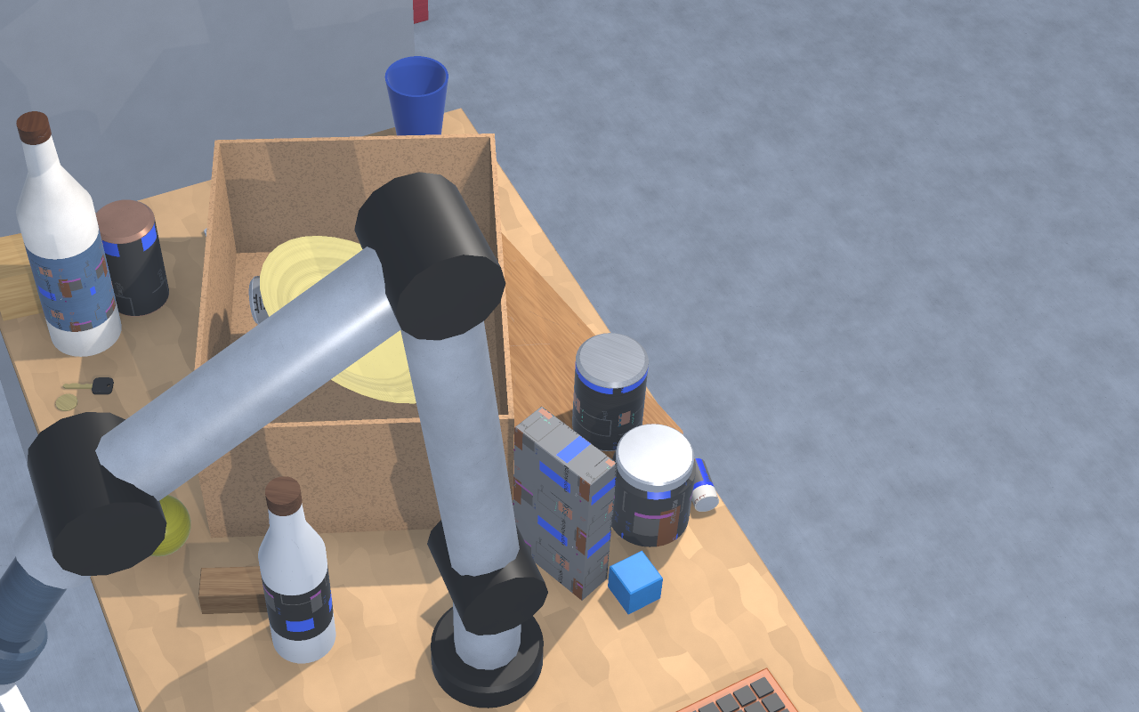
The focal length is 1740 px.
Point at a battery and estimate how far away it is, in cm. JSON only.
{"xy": [704, 489], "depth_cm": 176.1}
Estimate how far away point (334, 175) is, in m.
1.911
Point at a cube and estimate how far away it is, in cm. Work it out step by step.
Position in the image: (634, 582)
Opposite edges: (623, 559), (646, 604)
Size in the image = √((646 - 623)² + (604 - 559)²) = 51 px
Physical size ≈ 4.9 cm
Distance = focal length · physical size / size in the image = 1740 · 4.9 / 51 = 167.2 cm
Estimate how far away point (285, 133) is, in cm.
231.8
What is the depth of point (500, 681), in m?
1.596
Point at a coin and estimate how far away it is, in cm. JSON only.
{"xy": [67, 402], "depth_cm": 183.7}
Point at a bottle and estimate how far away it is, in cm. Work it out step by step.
Position in the image: (64, 247)
Opposite edges: (24, 243), (97, 223)
Size in the image = √((97 - 24)² + (243 - 223)²) = 76 px
Physical size ≈ 7.5 cm
Distance = focal length · physical size / size in the image = 1740 · 7.5 / 76 = 171.7 cm
